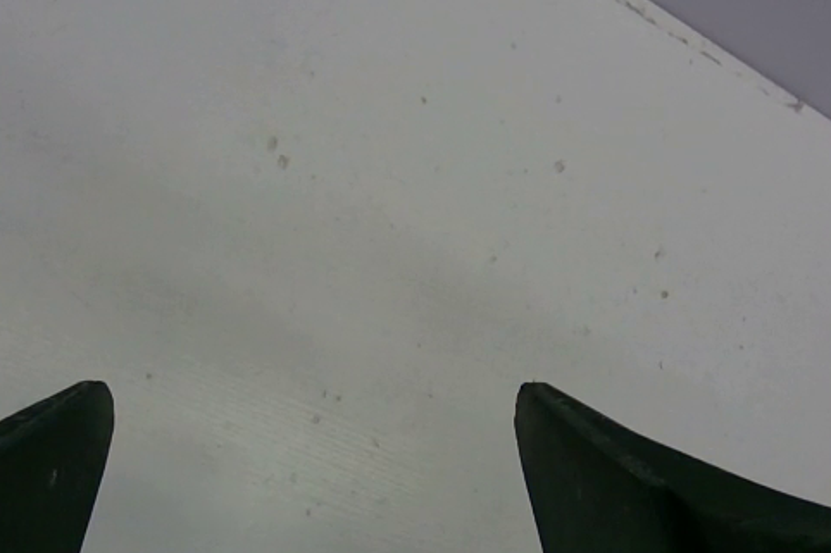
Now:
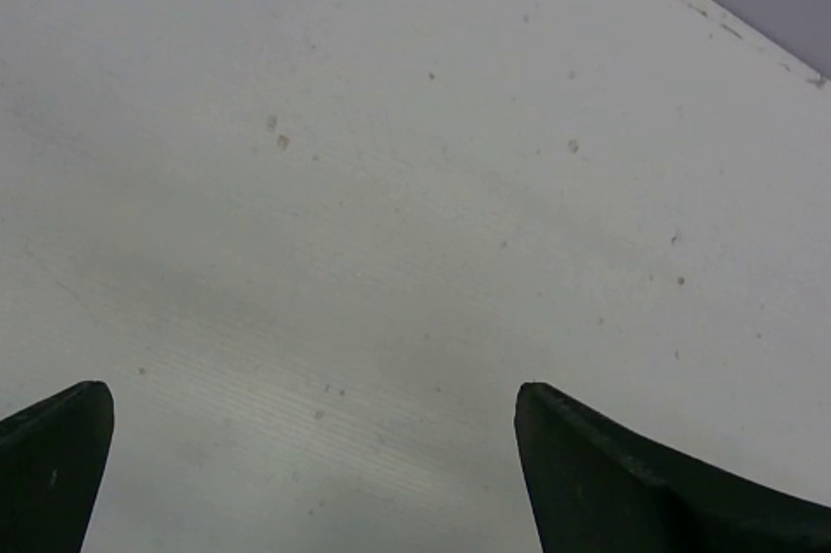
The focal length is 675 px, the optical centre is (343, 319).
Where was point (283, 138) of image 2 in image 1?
[283, 158]
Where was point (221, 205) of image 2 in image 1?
[224, 220]
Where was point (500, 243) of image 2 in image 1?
[490, 258]
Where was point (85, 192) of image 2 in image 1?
[96, 207]
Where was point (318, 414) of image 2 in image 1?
[314, 418]
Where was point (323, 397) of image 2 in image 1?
[319, 402]
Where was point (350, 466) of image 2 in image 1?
[346, 468]
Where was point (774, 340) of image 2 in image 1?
[756, 352]
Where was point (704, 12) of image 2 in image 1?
[684, 40]
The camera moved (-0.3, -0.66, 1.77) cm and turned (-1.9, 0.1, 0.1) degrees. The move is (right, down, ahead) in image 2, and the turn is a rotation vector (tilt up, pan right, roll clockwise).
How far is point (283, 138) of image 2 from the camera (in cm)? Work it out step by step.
Match in image 1: (283, 158)
Lens distortion: small
Corrected for the turn = (283, 158) rotated by (1.9, -0.1, -0.1) degrees = (281, 134)
Shift in y = 134 − 138 = -4 px, too small to triangulate
Depth by eye ≈ 34.1 cm
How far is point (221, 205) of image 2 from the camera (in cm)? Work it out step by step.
Match in image 1: (224, 220)
Lens distortion: small
Corrected for the turn = (224, 220) rotated by (1.9, -0.1, -0.1) degrees = (222, 197)
Shift in y = 197 − 205 = -8 px, too small to triangulate
Depth by eye ≈ 32.4 cm
